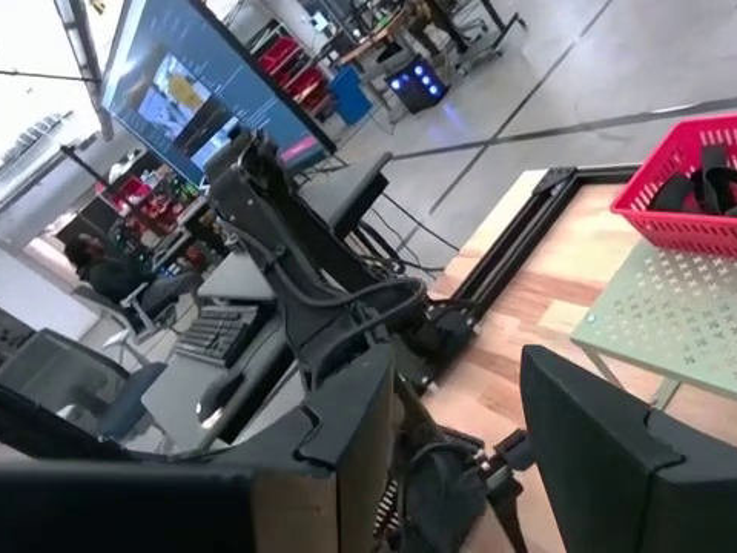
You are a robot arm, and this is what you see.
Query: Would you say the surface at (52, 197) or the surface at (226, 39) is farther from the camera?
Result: The surface at (52, 197), it's more distant.
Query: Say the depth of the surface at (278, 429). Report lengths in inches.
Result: The depth is 2.7 inches.
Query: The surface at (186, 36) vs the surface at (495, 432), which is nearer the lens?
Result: Closer: the surface at (495, 432)
